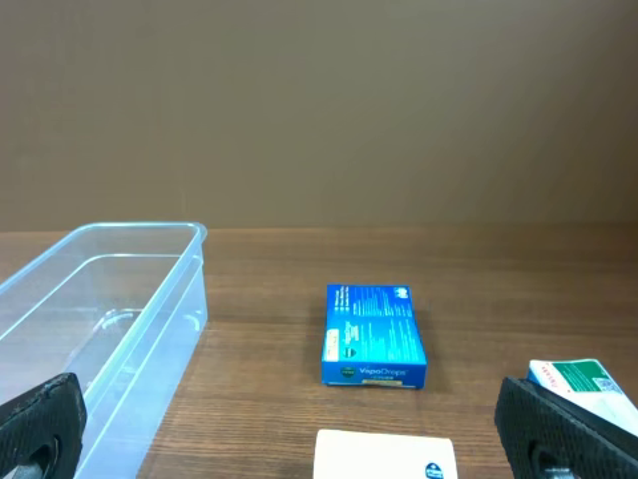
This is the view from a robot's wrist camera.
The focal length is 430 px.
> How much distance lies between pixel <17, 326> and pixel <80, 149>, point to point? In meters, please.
0.343
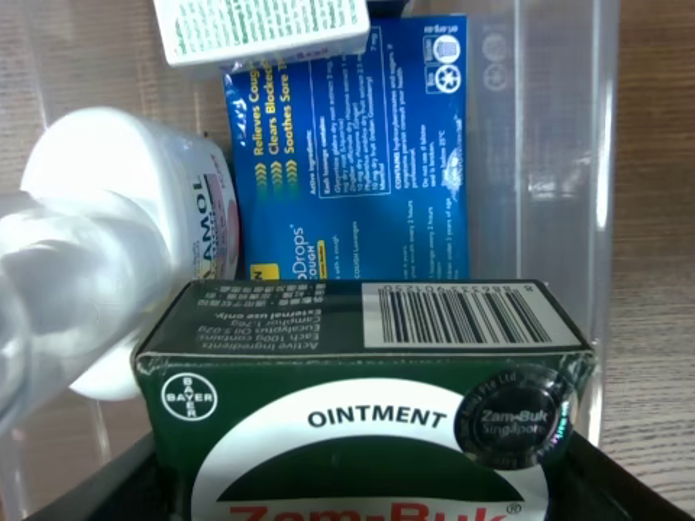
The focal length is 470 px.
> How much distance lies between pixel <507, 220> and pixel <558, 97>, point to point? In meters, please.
0.054
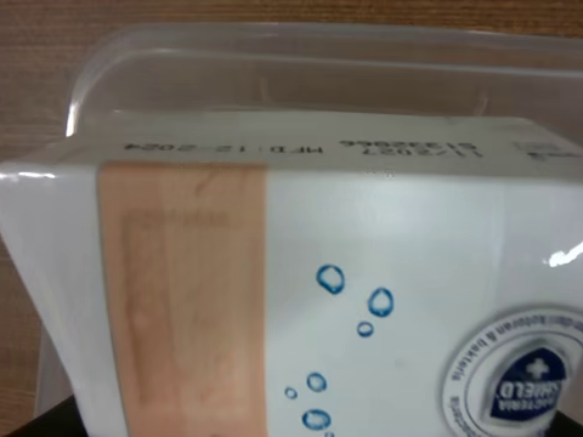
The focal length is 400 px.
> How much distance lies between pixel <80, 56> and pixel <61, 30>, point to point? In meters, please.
0.017
